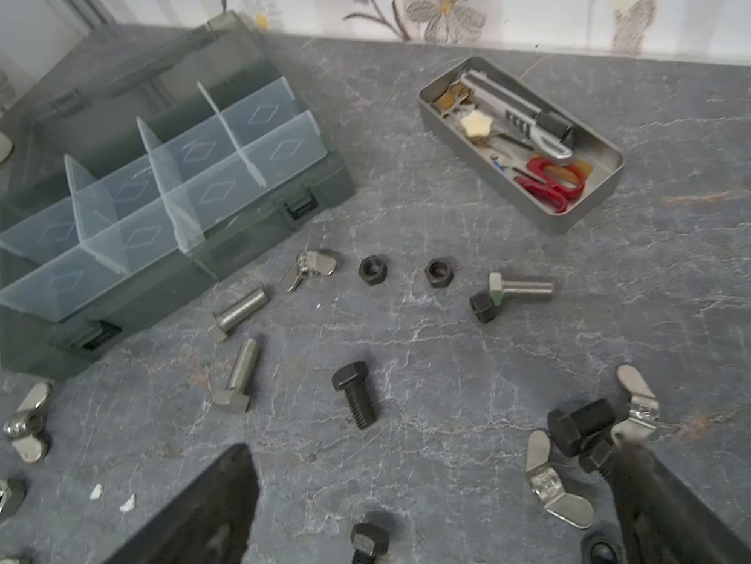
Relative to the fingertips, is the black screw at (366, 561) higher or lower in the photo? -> lower
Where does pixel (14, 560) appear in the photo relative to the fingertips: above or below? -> below
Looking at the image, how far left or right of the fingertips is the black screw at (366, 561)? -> left 0.037 m
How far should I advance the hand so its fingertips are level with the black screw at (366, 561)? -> 0.074 m
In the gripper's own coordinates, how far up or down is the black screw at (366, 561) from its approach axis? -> down 0.185 m
